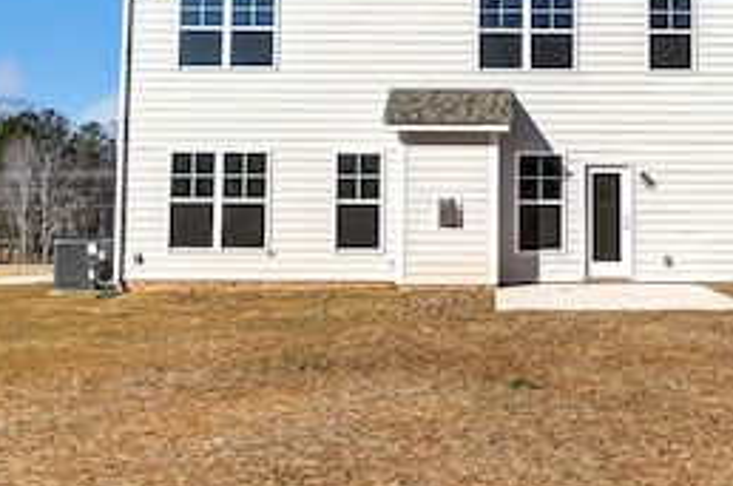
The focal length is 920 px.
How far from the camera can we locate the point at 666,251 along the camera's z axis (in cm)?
1466

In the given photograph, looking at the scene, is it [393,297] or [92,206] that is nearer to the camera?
[393,297]

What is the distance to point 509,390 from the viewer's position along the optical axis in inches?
298

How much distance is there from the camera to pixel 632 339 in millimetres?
9908

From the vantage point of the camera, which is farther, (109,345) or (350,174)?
(350,174)

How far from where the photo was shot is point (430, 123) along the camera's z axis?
14.0 metres

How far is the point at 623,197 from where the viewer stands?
14.7 metres

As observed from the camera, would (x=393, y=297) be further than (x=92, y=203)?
No

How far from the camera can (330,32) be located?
1507cm

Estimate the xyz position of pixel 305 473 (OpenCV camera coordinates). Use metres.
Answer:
(-0.32, 1.31, 5.68)

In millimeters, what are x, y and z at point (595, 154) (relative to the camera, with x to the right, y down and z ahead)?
(3746, -1437, 14650)

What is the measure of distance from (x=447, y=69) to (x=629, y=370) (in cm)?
785

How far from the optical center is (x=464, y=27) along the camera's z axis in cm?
1490

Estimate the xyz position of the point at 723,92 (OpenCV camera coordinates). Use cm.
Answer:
(585, -245, 1429)

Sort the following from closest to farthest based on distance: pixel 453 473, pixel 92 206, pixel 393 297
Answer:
1. pixel 453 473
2. pixel 393 297
3. pixel 92 206

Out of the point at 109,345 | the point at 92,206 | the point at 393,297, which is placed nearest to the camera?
the point at 109,345

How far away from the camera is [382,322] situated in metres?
11.5

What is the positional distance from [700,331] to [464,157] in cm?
510

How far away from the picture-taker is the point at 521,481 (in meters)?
5.34

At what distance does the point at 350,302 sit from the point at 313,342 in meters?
3.31

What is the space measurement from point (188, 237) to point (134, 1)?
13.0 ft

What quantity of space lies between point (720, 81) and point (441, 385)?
906cm

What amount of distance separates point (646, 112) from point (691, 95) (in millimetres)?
807
